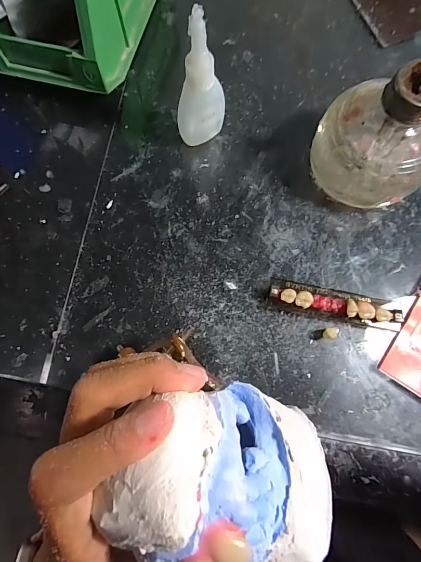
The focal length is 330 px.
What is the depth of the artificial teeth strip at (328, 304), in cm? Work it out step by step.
Opposite edges: (268, 290), (404, 320)
Real size ≈ 9.0 cm
Size in the image = √((404 - 268)² + (320 - 290)²) = 139 px
Depth = focal length · real size / size in the image = 330 · 9.0 / 139 = 21.4 cm
